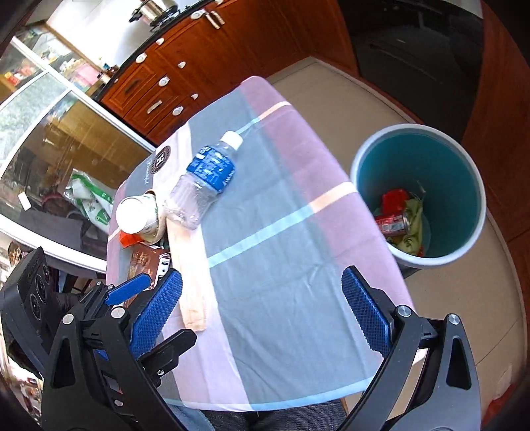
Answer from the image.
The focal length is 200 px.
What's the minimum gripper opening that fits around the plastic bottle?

Around 6.0 centimetres

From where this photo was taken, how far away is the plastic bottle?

Around 26.4 centimetres

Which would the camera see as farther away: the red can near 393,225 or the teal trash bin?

The red can

